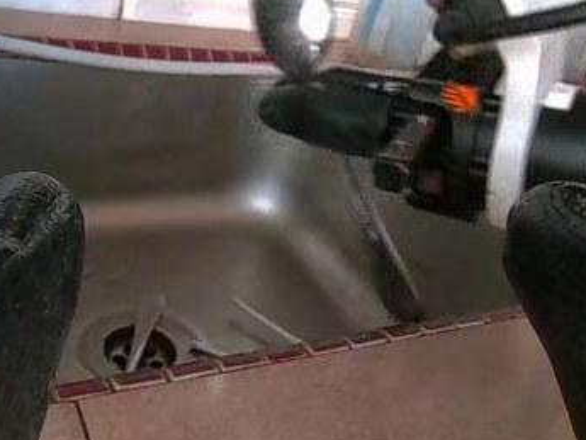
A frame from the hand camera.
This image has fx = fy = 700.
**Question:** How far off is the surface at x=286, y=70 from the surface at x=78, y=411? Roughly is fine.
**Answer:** 15 centimeters

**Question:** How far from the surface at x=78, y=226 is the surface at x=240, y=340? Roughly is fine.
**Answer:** 43 centimeters

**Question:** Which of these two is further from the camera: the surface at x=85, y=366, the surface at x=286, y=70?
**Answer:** the surface at x=85, y=366

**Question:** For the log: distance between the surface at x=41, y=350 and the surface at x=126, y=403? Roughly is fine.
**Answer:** 15 centimeters

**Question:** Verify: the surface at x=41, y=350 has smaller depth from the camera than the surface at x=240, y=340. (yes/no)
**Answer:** yes

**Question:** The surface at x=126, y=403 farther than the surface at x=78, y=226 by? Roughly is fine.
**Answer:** 13 centimeters

